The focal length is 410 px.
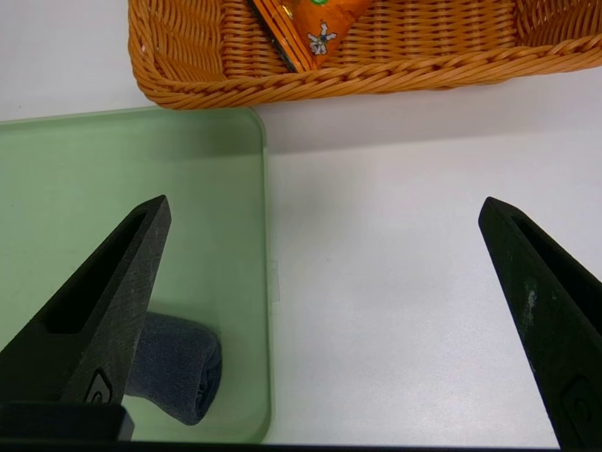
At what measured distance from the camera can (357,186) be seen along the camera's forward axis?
1.030 feet

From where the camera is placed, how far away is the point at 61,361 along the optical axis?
0.063 meters

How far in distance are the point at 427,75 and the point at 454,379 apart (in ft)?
0.670

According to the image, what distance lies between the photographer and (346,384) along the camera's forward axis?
29.5cm

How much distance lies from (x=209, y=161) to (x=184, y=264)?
0.280 ft

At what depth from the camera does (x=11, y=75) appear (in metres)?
0.358

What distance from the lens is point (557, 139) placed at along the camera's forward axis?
11.94 inches

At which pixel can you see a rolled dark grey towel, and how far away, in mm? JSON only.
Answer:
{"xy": [179, 365], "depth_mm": 260}

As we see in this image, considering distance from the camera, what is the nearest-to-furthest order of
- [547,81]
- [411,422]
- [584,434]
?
1. [584,434]
2. [411,422]
3. [547,81]

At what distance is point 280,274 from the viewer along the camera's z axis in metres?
0.311

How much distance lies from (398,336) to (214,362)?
0.441ft

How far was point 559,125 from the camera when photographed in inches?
11.99

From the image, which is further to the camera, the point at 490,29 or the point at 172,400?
the point at 490,29

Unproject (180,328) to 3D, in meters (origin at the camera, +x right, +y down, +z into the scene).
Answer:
(-0.083, 0.070, 0.276)

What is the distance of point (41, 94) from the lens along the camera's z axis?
1.156ft

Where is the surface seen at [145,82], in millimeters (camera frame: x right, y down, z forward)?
(-97, -89, 250)

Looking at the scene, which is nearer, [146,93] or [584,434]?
[584,434]

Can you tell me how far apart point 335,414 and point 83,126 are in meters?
0.312
